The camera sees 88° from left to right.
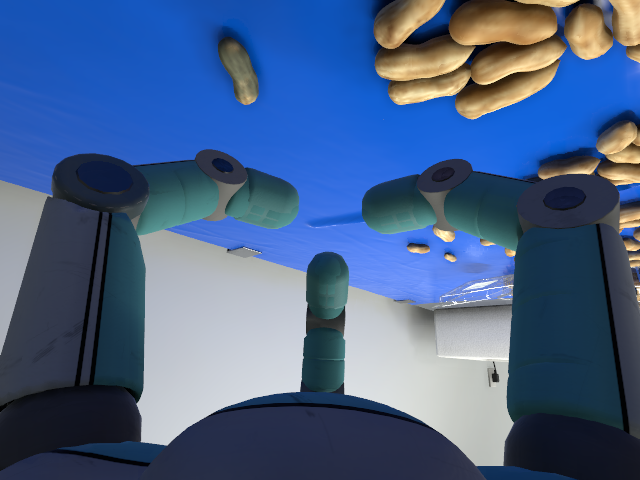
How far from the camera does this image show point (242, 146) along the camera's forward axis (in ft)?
0.94

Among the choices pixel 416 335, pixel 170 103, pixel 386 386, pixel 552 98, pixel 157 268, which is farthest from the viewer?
pixel 416 335

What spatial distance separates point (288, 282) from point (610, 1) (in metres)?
0.66

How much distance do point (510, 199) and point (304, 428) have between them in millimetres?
91

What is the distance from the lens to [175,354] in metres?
0.53

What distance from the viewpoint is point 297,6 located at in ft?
0.56

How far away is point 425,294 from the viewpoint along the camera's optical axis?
0.86m

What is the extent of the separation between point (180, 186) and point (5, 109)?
26.9 cm

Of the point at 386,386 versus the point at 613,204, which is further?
the point at 386,386

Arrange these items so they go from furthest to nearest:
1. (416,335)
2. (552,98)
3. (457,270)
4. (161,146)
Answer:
(416,335)
(457,270)
(161,146)
(552,98)

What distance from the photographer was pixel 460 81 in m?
0.19

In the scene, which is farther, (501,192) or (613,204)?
(501,192)

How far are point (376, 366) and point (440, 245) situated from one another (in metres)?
0.56

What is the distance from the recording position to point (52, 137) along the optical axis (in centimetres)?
28.9

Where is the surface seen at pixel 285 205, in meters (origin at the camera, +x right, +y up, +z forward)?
(-0.014, 0.014, 0.132)

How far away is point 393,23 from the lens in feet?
0.52

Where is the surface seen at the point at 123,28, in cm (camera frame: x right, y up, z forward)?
(-11.1, 12.0, 18.6)

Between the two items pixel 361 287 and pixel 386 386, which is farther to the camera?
pixel 386 386

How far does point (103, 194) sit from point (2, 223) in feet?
1.55

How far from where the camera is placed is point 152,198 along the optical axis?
0.10 m

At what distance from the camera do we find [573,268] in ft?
0.23

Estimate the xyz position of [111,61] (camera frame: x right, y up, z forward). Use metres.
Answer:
(-0.132, 0.113, 0.208)

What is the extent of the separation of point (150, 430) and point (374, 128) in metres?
0.53
